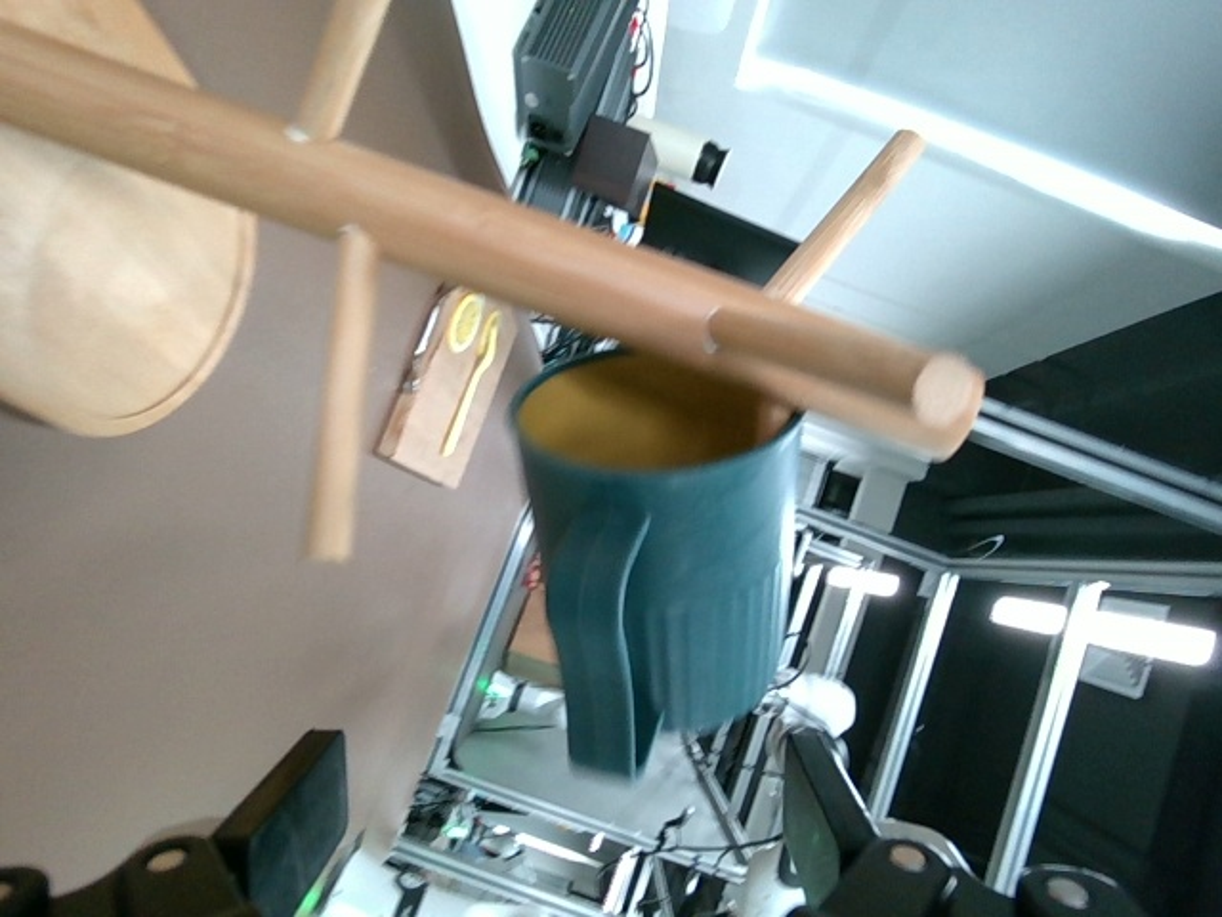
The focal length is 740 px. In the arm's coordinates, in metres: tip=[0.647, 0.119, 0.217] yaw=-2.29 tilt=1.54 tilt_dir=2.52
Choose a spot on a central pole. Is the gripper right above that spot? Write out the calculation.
Central pole: at (480, 222)
Spot straight below the gripper: left of the image
Offset right in the image ≈ 0.107 m
Offset up in the image ≈ -0.007 m
Image right, in the arm's axes = (cos(yaw), sin(yaw)) = (cos(-2.29), sin(-2.29)) = (-0.659, -0.752)
Image up, in the arm's axes = (-sin(yaw), cos(yaw)) = (0.752, -0.659)
Move = offset right × image right + offset up × image up = 0.107 × (-0.659, -0.752) + (-0.007) × (0.752, -0.659) = (-0.076, -0.076) m
Goal = tip + move = (0.647, 0.119) + (-0.076, -0.076) = (0.571, 0.043) m
Distance to move = √((-0.076)² + (-0.076)²) = 0.107 m
Lined up (within 0.02 m)? 0.107 ≥ 0.02, so no
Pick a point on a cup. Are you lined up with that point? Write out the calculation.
Cup: at (659, 554)
Spot straight below the gripper: left of the image
Offset right in the image ≈ 0.046 m
Offset up in the image ≈ -0.013 m
Image right, in the arm's axes = (cos(yaw), sin(yaw)) = (cos(-2.29), sin(-2.29)) = (-0.659, -0.752)
Image up, in the arm's axes = (-sin(yaw), cos(yaw)) = (0.752, -0.659)
Move = offset right × image right + offset up × image up = 0.046 × (-0.659, -0.752) + (-0.013) × (0.752, -0.659) = (-0.040, -0.026) m
Goal = tip + move = (0.647, 0.119) + (-0.040, -0.026) = (0.607, 0.093) m
Distance to move = √((-0.040)² + (-0.026)²) = 0.048 m
Lined up (within 0.02 m)? 0.048 ≥ 0.02, so no
